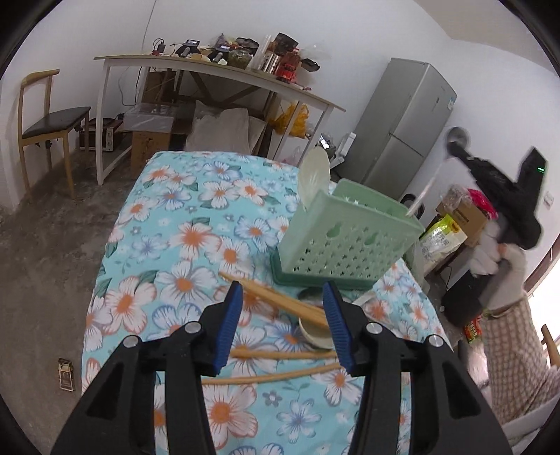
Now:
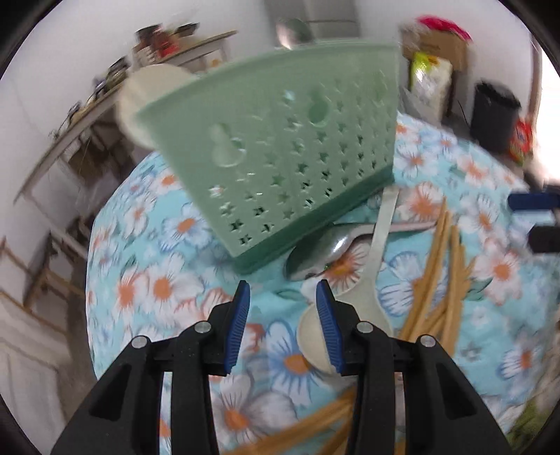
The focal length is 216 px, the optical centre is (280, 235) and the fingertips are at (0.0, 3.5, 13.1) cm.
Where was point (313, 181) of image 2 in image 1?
[341, 265]
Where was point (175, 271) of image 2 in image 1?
[242, 253]
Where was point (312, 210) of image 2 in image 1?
[329, 276]
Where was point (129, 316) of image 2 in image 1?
[190, 253]
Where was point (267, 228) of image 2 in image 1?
[307, 270]
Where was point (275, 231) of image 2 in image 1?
[309, 274]
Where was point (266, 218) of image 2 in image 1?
[313, 266]
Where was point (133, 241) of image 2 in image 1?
[209, 208]
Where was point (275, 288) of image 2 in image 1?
[292, 299]
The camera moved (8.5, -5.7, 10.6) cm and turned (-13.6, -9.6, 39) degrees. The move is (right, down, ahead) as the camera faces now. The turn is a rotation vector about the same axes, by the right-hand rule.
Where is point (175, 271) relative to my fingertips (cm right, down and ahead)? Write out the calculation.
Same point in image 1: (242, 253)
Lens distortion: too large to triangulate
Depth by eye ≈ 16.3 cm
Right of the camera ≈ -8.8 cm
Down from the camera ≈ 3.0 cm
Offset = (right, down, depth) − fingertips = (-8.8, 3.0, 16.3) − (0.0, 3.5, 13.1) = (-8.8, -0.5, 3.2) cm
Between the fingers? no
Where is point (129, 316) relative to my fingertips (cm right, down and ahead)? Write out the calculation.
Same point in image 1: (190, 253)
Lens distortion: too large to triangulate
Depth by eye ≈ 14.6 cm
Right of the camera ≈ -13.3 cm
Down from the camera ≈ 7.2 cm
Offset = (right, down, depth) − fingertips = (-13.3, 7.2, 14.6) − (0.0, 3.5, 13.1) = (-13.3, 3.7, 1.5) cm
Between the fingers? no
